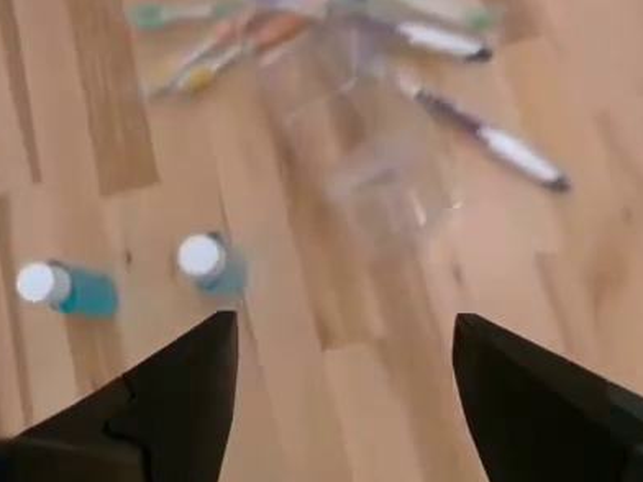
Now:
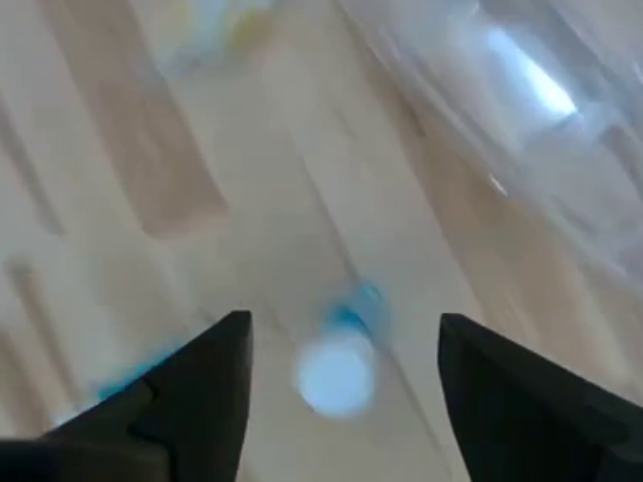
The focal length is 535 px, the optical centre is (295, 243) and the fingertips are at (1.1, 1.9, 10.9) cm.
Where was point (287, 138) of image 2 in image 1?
[209, 151]
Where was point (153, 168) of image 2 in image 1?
[118, 151]
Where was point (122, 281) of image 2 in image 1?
[74, 221]
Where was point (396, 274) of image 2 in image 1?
[257, 247]
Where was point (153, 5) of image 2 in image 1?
[146, 57]
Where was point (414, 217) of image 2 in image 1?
[275, 214]
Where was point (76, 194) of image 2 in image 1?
[59, 159]
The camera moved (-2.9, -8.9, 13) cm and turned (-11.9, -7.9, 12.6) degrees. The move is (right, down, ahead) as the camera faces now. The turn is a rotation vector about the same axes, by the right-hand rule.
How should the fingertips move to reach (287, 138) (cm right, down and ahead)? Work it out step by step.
In image 1: (209, 151)
Lens distortion: small
Without the rotation = (209, 151) rotated by (11.9, 7.9, -12.6) degrees = (249, 48)
Disparity in y = 48 - 138 = -90 px
Pixels from centre = 48 - 243 = -195 px
Depth = (focal length * move down - pixels from centre * move ahead) / disparity = (535 * (-8.9) - (-195) * 13) / (-90) = (-4761.5 - (-2535)) / (-90) = -2226.5 / (-90) = 24.7 cm
Right of the camera = (x - centre x) * depth / focal length = (287 - 295) * 24.7 / 535 = -0.4 cm
Down from the camera = (y - centre y) * depth / focal length = (138 - 243) * 24.7 / 535 = -4.8 cm
Offset = (right, down, depth) - fingertips = (-0.4, -4.8, 24.7) - (1.1, 1.9, 10.9) = (-1.5, -6.7, 13.8) cm
Between the fingers? no
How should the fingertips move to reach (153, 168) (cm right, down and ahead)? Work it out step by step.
In image 1: (118, 151)
Lens distortion: small
Without the rotation = (118, 151) rotated by (11.9, 7.9, -12.6) degrees = (162, 72)
Disparity in y = 72 - 168 = -96 px
Pixels from centre = 72 - 243 = -171 px
Depth = (focal length * move down - pixels from centre * move ahead) / disparity = (535 * (-8.9) - (-171) * 13) / (-96) = (-4761.5 - (-2223)) / (-96) = -2538.5 / (-96) = 26.4 cm
Right of the camera = (x - centre x) * depth / focal length = (153 - 295) * 26.4 / 535 = -7.0 cm
Down from the camera = (y - centre y) * depth / focal length = (168 - 243) * 26.4 / 535 = -3.7 cm
Offset = (right, down, depth) - fingertips = (-7.0, -3.7, 26.4) - (1.1, 1.9, 10.9) = (-8.1, -5.6, 15.5) cm
Between the fingers? no
